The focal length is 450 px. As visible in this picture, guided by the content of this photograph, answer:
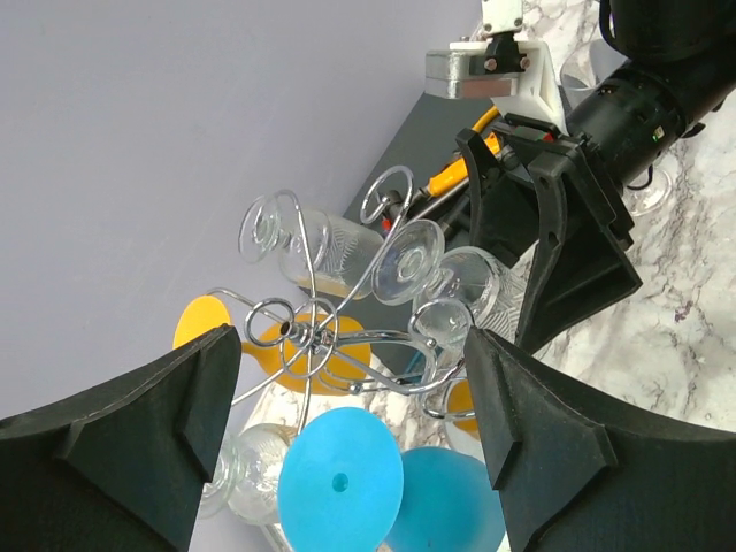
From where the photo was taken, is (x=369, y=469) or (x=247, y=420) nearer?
(x=369, y=469)

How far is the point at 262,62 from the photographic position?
2.030 feet

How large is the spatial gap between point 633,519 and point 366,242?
331mm

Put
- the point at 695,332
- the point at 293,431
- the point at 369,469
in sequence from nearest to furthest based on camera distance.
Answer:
the point at 369,469, the point at 293,431, the point at 695,332

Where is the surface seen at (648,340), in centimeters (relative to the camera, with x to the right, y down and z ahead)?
(28.6, 6.1, 46.3)

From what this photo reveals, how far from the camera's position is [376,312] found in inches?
25.59

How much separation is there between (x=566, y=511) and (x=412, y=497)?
21.4 centimetres

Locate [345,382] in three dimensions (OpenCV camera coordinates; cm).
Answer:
(-2.2, 8.4, 37.6)

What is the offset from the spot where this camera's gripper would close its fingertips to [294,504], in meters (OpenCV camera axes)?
(-0.033, 0.096, 0.082)

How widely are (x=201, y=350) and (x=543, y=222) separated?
0.629 feet

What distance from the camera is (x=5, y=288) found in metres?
0.527

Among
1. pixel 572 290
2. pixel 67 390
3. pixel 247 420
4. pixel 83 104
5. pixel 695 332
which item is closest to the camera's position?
pixel 572 290

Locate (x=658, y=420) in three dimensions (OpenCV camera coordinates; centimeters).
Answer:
(4.8, 2.3, 7.4)

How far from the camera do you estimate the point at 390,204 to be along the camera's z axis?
683 millimetres

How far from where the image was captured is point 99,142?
1.754 feet

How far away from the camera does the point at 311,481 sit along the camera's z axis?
234 mm

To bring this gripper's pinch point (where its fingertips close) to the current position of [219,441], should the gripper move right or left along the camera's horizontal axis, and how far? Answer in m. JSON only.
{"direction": "left", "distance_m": 0.037}

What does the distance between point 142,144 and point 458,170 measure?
1.363 feet

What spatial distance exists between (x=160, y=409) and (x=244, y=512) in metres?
0.244

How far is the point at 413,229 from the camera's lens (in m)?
0.271

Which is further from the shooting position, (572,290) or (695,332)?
(695,332)

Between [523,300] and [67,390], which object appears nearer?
[523,300]

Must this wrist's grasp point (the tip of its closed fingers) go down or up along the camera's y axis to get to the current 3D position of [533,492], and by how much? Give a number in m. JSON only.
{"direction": "down", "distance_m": 0.024}

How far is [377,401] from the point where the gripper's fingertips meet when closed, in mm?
518

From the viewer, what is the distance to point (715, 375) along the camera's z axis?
417mm

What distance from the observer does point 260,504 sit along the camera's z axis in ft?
0.993

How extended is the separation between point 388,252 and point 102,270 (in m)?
0.478
